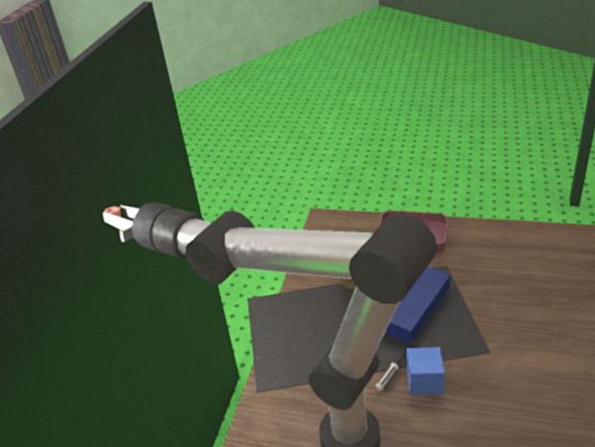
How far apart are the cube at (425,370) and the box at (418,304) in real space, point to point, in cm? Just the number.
18
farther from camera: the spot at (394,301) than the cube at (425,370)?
No.
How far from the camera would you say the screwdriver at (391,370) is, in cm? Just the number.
117
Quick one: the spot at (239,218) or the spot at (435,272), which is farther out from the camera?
spot at (435,272)
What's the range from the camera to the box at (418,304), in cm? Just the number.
127
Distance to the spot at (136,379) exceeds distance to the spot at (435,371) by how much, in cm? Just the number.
33
